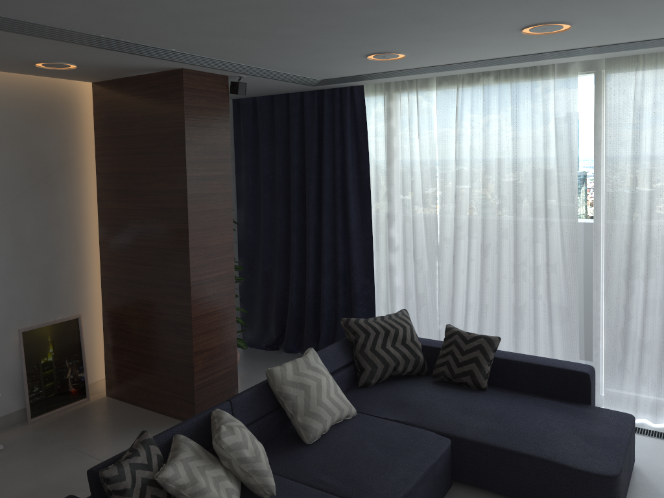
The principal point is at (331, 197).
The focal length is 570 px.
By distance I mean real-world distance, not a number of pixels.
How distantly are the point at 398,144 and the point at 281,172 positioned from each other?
1235 mm

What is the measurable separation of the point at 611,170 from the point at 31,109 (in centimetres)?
425

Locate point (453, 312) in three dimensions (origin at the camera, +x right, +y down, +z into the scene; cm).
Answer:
(101, 95, 477)

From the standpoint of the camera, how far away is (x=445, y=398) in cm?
368

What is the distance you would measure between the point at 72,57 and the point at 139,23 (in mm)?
1033

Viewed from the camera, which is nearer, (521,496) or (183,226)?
(521,496)

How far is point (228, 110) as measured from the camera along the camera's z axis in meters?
4.38

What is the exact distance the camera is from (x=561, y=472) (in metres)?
2.95

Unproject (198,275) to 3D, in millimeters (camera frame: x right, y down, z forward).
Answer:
(-963, 559, 4138)

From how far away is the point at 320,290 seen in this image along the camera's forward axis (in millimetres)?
5525

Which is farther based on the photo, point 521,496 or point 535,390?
point 535,390

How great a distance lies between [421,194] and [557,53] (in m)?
1.64

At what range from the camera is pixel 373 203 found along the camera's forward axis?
17.1 feet

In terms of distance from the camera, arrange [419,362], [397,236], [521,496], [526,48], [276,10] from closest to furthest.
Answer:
[276,10] → [521,496] → [526,48] → [419,362] → [397,236]

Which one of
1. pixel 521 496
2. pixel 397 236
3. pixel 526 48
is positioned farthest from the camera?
pixel 397 236

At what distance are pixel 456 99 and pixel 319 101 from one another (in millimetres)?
1355

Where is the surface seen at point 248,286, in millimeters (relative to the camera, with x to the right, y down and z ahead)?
(-874, 927, 5959)

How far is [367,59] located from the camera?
3813 mm

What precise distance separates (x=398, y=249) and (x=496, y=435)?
6.84 feet

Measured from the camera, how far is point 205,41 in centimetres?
318

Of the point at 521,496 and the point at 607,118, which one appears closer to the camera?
the point at 521,496

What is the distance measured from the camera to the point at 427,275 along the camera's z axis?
16.2ft

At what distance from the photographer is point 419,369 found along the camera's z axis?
4.12 meters
